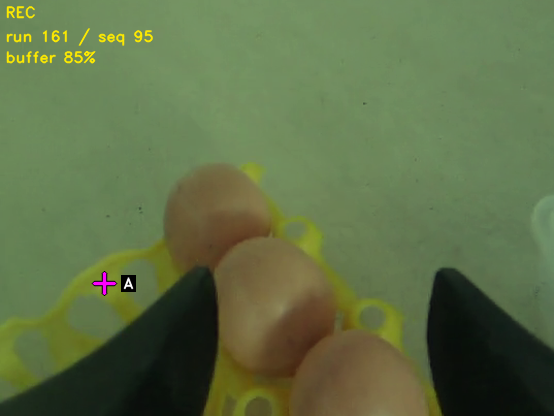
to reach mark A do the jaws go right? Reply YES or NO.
NO
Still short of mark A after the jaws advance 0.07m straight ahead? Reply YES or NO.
YES
